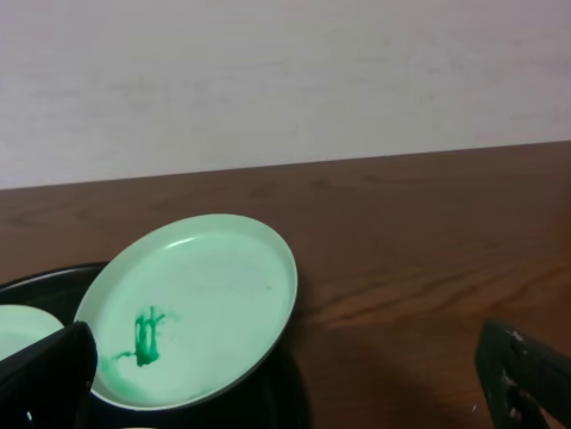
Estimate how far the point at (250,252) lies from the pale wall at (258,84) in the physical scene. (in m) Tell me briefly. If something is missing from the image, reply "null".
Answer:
That's roughly 0.301 meters.
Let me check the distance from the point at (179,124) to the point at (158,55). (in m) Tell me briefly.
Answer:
My estimate is 0.101 meters.
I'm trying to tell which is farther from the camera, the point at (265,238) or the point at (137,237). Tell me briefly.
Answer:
The farther one is the point at (137,237).
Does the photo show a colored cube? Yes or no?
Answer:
No.
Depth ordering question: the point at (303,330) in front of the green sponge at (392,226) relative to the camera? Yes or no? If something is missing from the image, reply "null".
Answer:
null
